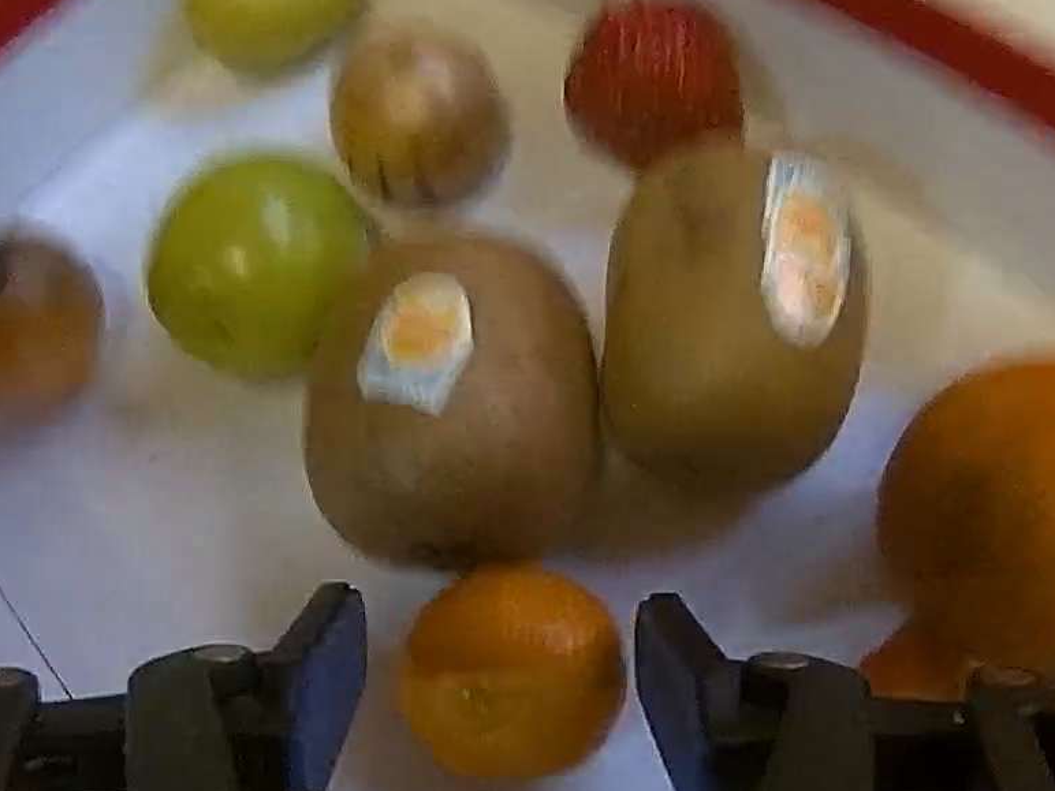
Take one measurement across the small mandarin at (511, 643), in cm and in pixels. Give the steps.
Physical span ≈ 3.1 cm
Opposite edges: (511, 566), (511, 780)
Apparent span = 780 - 566 = 214 px
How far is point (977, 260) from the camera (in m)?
0.203
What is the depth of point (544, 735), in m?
0.135
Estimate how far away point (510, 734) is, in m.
0.134
